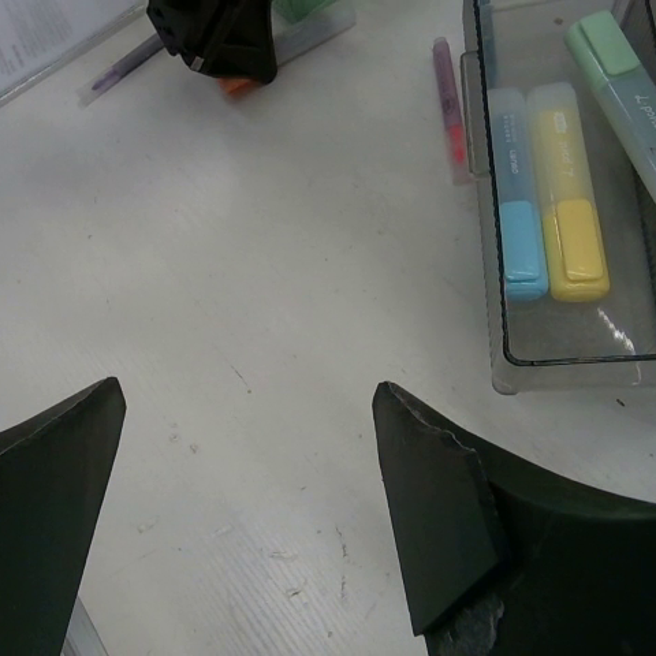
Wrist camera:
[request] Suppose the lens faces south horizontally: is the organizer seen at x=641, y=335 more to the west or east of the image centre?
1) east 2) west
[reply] 2
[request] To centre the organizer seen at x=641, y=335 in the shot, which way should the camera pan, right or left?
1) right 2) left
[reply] 1
